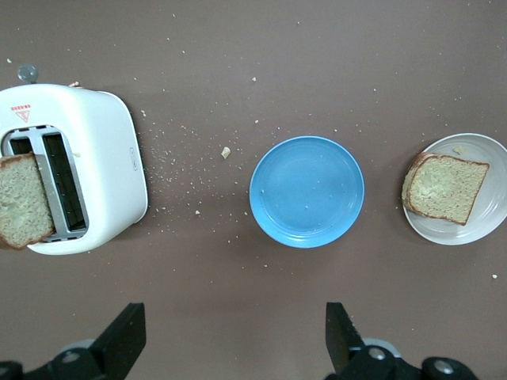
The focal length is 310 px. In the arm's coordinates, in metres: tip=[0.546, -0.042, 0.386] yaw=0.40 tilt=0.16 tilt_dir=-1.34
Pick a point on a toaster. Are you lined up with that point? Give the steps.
Toaster: pixel (104, 158)
Spot straight below the gripper: (255, 177)
Offset right in the image ≈ -0.198 m
Offset up in the image ≈ 0.051 m
Image right, in the arm's axes = (cos(yaw), sin(yaw)) = (cos(0.40), sin(0.40)) = (0.921, 0.389)
Image up, in the arm's axes = (-sin(yaw), cos(yaw)) = (-0.389, 0.921)
Move = offset right × image right + offset up × image up = -0.198 × (0.921, 0.389) + 0.051 × (-0.389, 0.921) = (-0.202, -0.030) m
New position = tip + move = (0.546, -0.042) + (-0.202, -0.030) = (0.344, -0.072) m
Distance to move = √((-0.202)² + (-0.030)²) = 0.204 m
Lined up (within 0.02 m)? 0.204 ≥ 0.02, so no
